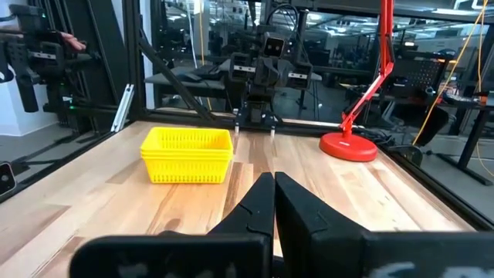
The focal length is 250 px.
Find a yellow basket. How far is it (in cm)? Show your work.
Position in the image: (186, 154)
Opposite edges: (141, 155), (231, 155)
Apparent size = 231 - 141 = 90 px
Actual size ≈ 14.9 cm
Depth = focal length × actual size / apparent size = 250 × 14.9 / 90 = 41.4 cm
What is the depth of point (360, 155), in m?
0.62
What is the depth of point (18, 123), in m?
2.67
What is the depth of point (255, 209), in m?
0.07
